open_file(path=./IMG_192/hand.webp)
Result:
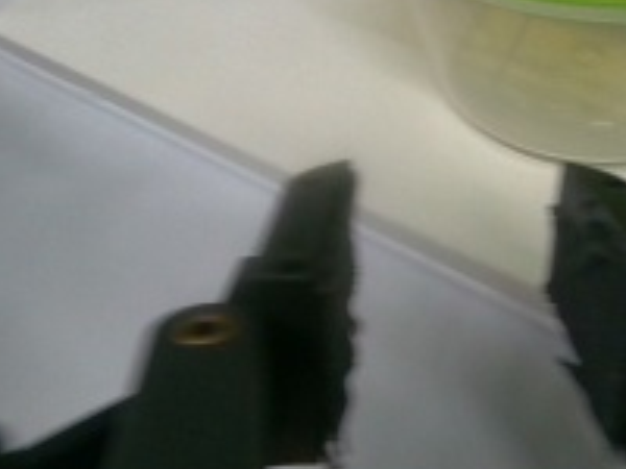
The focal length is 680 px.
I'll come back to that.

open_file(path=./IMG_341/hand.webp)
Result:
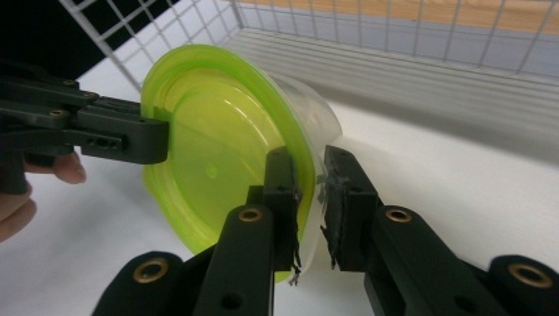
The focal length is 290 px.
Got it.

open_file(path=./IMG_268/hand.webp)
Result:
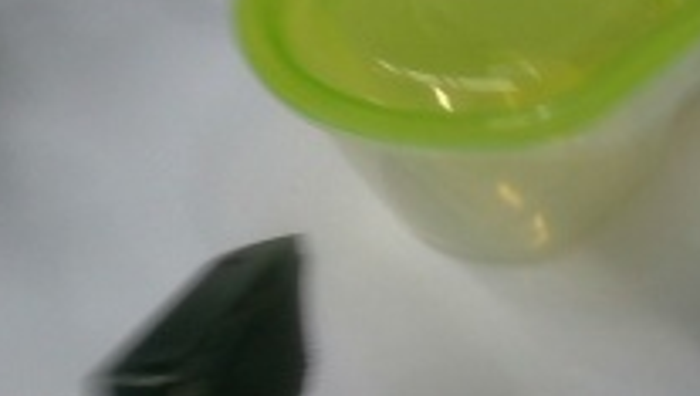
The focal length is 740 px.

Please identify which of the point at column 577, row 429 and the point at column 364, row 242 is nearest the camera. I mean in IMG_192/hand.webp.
point at column 577, row 429
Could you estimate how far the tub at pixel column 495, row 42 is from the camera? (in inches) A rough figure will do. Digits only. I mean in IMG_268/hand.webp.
6
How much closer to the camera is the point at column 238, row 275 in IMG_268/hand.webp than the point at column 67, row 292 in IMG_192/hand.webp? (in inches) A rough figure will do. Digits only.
4
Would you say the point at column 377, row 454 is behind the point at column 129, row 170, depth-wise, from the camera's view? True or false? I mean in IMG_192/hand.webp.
false
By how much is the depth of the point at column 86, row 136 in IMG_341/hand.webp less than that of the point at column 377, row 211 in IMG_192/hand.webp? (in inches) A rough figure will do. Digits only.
1
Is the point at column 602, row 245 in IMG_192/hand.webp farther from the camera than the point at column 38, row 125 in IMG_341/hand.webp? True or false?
false
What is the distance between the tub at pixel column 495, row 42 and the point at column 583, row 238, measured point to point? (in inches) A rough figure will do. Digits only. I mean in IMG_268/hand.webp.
2
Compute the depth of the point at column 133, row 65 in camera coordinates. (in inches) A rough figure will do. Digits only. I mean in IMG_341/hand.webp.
16
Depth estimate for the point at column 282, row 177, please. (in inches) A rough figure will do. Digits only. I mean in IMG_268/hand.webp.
9
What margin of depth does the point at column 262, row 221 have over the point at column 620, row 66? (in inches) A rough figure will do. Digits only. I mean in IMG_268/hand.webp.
4
